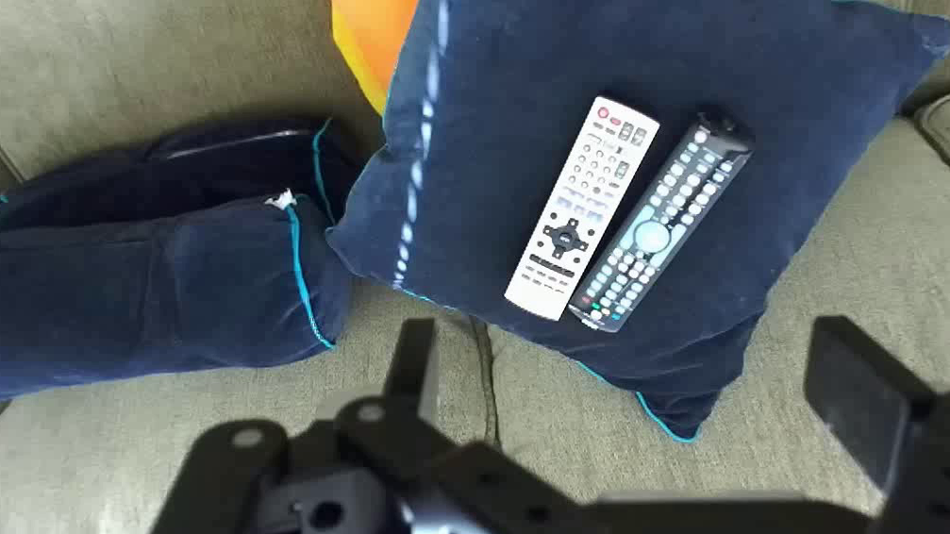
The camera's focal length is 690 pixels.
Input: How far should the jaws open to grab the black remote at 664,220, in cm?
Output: Approximately 5 cm.
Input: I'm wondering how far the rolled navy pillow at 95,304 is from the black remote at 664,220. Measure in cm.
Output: Approximately 53 cm.
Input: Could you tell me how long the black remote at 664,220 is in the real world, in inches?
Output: Approximately 8 in.
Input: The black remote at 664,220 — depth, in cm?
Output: Approximately 53 cm.
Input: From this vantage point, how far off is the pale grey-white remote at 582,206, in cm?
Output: Approximately 54 cm.
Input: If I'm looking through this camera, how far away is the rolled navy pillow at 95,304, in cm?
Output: Approximately 65 cm.
